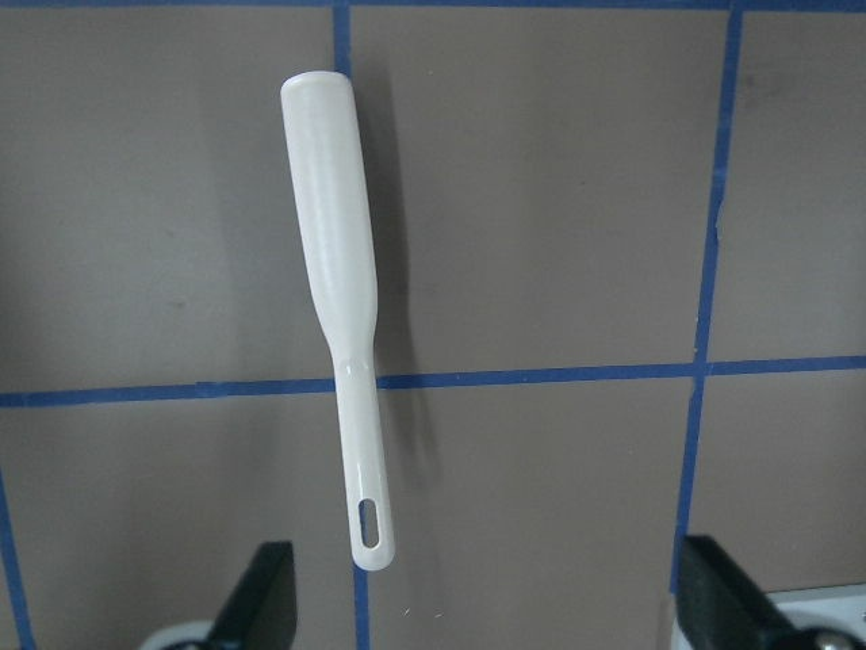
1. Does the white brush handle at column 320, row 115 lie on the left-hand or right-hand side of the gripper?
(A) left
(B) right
A
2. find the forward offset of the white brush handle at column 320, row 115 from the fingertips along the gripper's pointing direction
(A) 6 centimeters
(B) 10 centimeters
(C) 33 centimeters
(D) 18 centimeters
D
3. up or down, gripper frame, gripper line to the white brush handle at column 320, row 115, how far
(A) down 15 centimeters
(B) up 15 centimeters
B
